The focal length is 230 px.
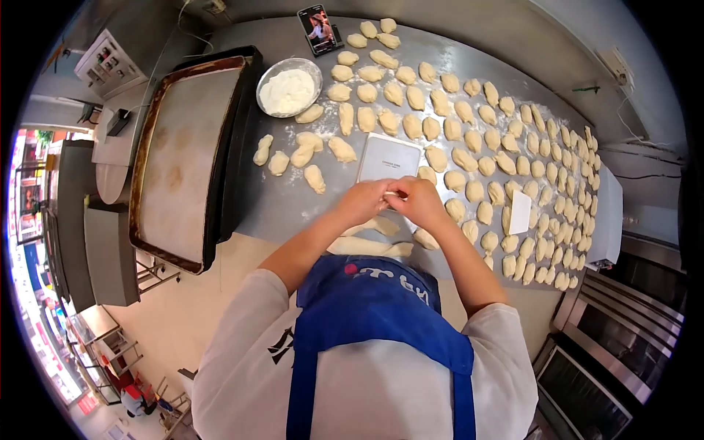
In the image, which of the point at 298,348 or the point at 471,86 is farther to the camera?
the point at 471,86

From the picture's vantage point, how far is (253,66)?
1.605 feet

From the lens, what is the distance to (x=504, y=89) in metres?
0.512

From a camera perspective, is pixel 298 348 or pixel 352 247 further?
pixel 352 247

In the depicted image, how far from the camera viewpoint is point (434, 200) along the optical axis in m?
0.386

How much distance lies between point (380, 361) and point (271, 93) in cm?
65.2

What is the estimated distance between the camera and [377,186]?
449 millimetres

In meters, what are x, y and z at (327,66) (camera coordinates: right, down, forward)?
(-0.073, -0.459, 0.566)

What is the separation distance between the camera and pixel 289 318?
287 millimetres

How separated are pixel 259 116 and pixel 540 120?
0.904 metres

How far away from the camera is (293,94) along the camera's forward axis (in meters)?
0.548

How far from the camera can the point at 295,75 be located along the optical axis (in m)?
0.540

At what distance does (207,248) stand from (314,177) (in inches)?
13.04

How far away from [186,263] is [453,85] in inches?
35.68

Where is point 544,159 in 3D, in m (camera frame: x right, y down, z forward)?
(0.644, -0.196, 0.527)

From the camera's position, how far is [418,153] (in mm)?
544

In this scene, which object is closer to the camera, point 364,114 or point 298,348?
point 298,348

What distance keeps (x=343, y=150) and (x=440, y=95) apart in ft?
1.060

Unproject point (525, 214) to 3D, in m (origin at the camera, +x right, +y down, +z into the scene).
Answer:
(0.524, -0.009, 0.531)

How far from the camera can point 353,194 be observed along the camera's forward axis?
1.528 ft

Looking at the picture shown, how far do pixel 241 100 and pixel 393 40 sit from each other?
1.542 feet
